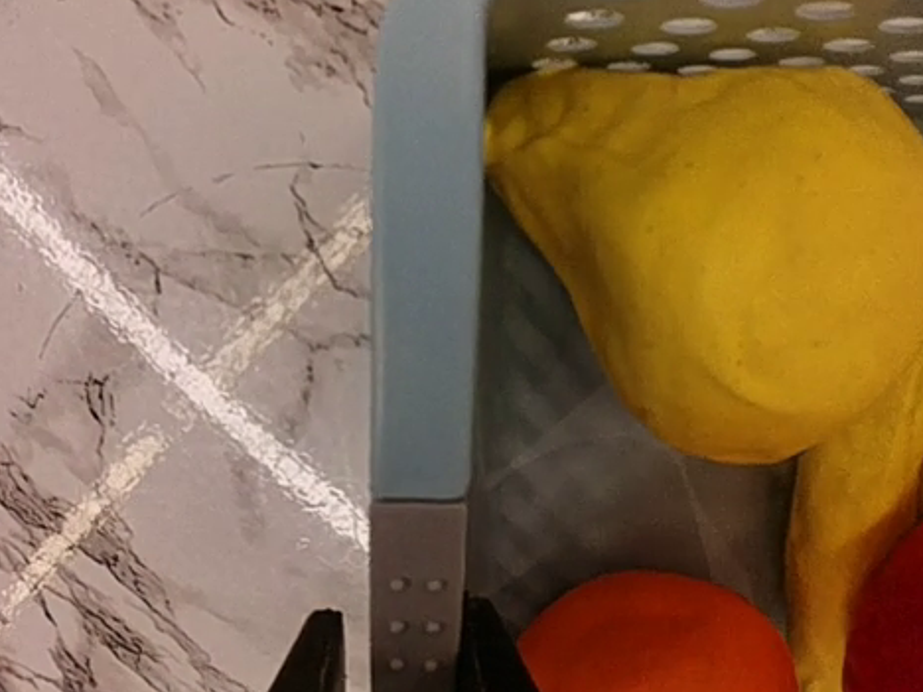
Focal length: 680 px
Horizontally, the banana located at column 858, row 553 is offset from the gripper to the right.
